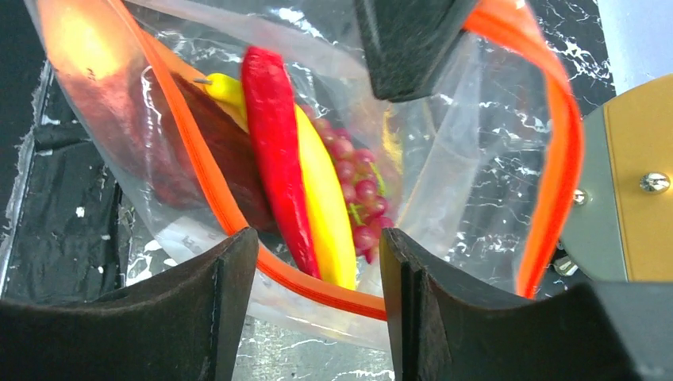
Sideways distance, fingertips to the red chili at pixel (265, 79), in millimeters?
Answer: left 35 millimeters
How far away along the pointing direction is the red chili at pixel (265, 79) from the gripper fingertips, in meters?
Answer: 0.112 meters
